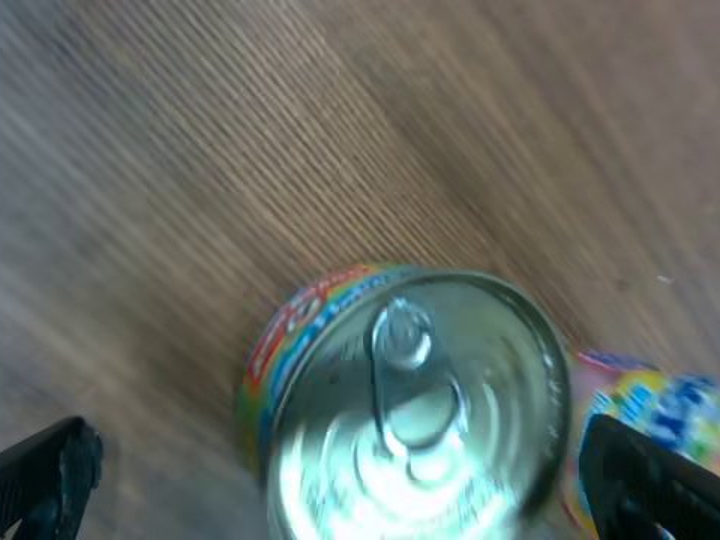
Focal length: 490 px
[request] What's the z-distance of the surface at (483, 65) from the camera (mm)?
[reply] 142
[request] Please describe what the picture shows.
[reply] A metal can with a pull-tab lid and a colourful label stands on a brown wood-grain surface, with a brightly coloured item beside it and dark gripper fingers at the lower edges.
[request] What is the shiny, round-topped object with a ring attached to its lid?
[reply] It is a metal can with a pull tab.
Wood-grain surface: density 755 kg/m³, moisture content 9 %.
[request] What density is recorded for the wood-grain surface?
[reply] 755 kg/m³
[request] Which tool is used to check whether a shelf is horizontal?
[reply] A spirit level
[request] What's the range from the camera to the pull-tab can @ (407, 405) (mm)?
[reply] 103
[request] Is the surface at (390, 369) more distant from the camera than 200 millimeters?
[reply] no
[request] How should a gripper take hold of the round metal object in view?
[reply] Firmly around its sides
